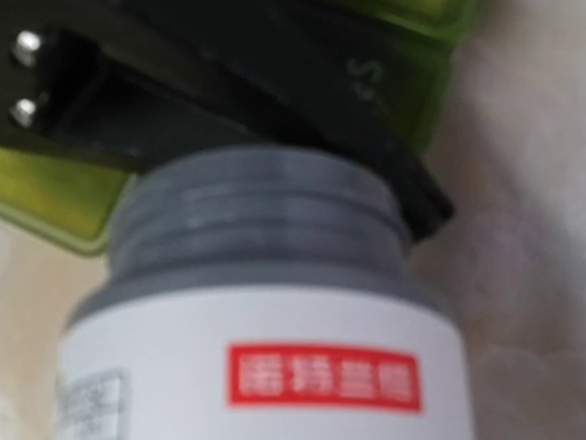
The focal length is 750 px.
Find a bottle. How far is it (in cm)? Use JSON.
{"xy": [262, 372], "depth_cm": 6.7}
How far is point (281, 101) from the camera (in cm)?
9.2
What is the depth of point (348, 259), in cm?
8.2
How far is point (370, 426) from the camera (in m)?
0.067
